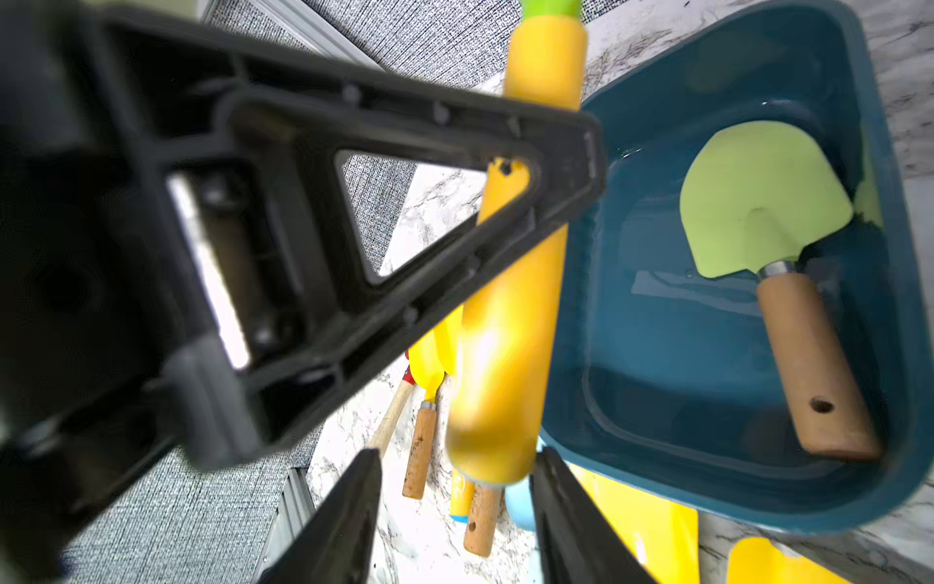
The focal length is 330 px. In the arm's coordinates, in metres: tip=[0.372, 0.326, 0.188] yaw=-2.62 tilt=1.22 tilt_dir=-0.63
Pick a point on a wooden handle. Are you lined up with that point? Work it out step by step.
Wooden handle: at (423, 439)
Where the gripper would land, going straight down: (628, 486)
Error right in the picture ~ -0.226 m
Error up in the picture ~ 0.049 m
Picture right, in the arm's axes = (cos(yaw), sin(yaw)) = (cos(-2.62), sin(-2.62)) = (-0.867, -0.498)
Picture up, in the arm's axes = (-sin(yaw), cos(yaw)) = (0.498, -0.867)
Move = error right * picture right + error up * picture up = -0.226 * (-0.867, -0.498) + 0.049 * (0.498, -0.867) = (0.220, 0.070) m
Target = tip + move = (0.372, 0.326) + (0.220, 0.070) = (0.592, 0.396) m
Length of the move = sqrt(0.220**2 + 0.070**2) = 0.231 m
Lined up (within 0.02 m)? 0.231 >= 0.02, so no
